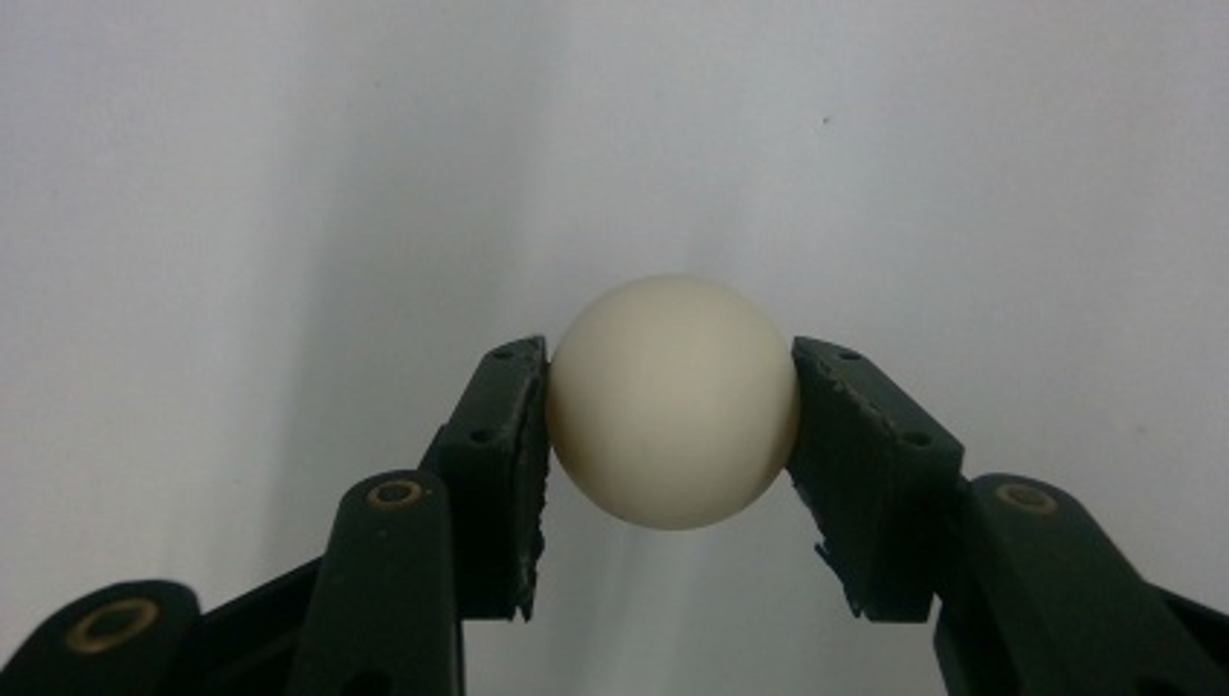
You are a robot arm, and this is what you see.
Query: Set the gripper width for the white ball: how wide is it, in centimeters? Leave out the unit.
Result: 3.4
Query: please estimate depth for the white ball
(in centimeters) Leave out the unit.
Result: 7.8
